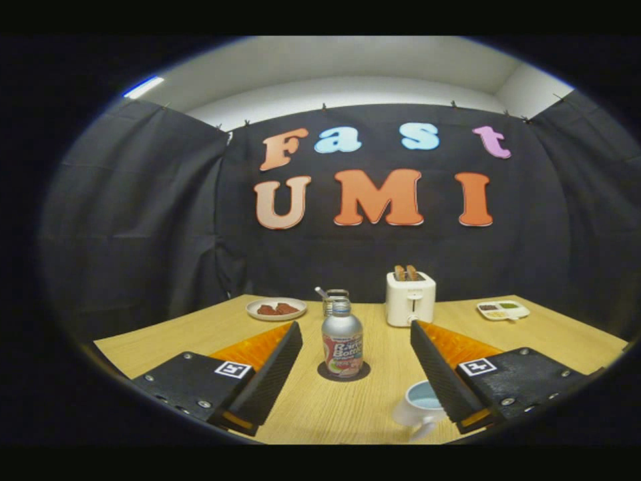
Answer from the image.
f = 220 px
Would you say the bottle located at (342,346) is behind pixel (188,264), depth-wise, from the camera's view? True or false?
=> false
Would you say the coaster located at (345,378) is behind pixel (266,133), depth-wise, from the camera's view? True or false?
=> false
Would you say pixel (346,227) is behind pixel (272,131), depth-wise, from the camera's view? True or false?
=> false
Would you say pixel (415,159) is behind pixel (289,214), depth-wise, from the camera's view? True or false?
=> false
